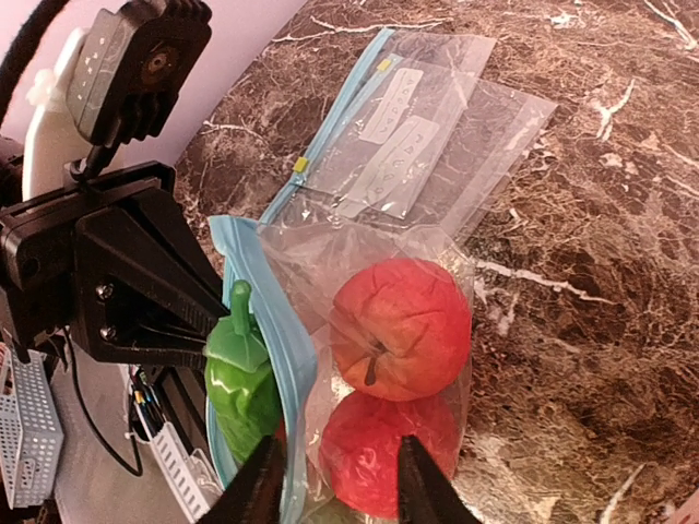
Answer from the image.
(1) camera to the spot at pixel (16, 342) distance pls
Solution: Around 4.1 inches
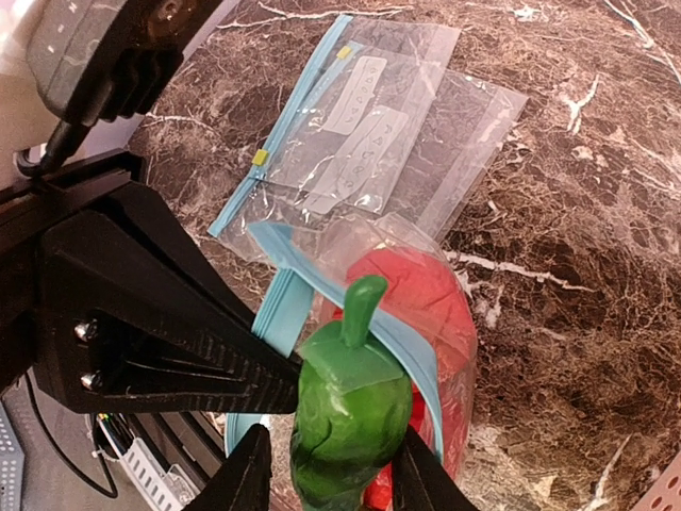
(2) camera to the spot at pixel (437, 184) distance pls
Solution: Around 9.7 inches
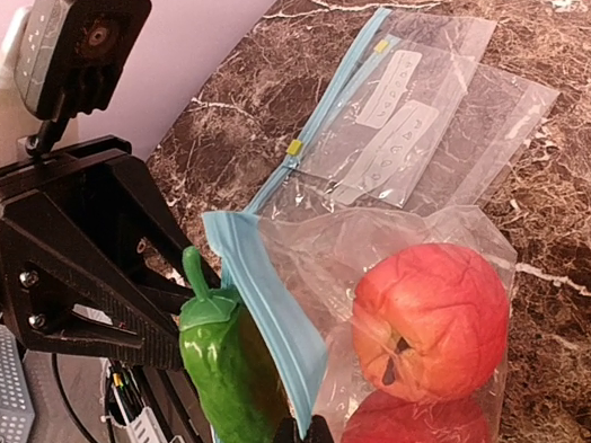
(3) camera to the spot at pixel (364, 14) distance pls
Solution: Around 15.2 inches
